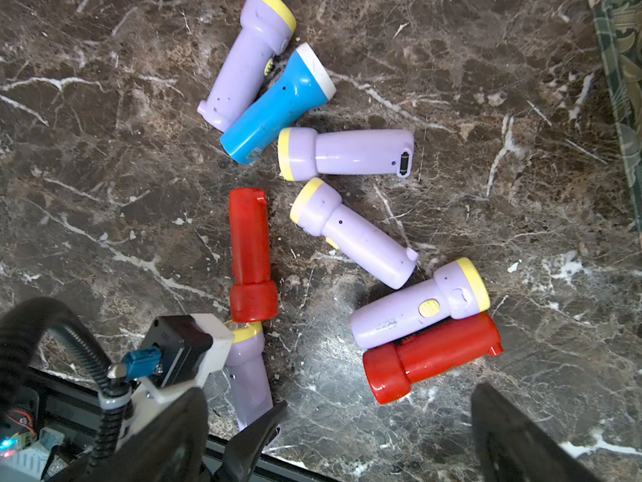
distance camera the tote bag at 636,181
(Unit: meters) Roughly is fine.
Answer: Estimated at 0.23 m.
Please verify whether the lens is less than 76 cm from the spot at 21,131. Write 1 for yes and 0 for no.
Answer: 1
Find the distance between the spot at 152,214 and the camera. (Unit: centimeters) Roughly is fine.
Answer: Close to 33 cm.
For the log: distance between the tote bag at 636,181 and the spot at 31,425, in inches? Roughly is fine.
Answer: Somewhere around 27 in.
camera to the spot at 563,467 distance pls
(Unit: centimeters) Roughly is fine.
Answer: I'd say 6 cm.
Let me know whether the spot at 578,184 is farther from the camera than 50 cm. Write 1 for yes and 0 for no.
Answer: 0
